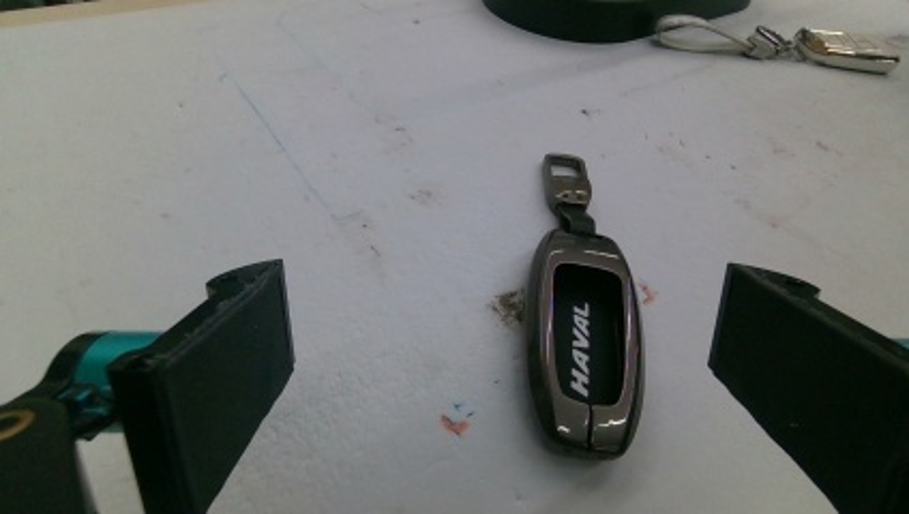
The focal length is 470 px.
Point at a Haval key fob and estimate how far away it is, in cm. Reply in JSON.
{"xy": [586, 348], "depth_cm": 16.5}
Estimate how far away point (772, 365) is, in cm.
8.0
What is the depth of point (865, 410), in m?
0.064
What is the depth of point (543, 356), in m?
0.157
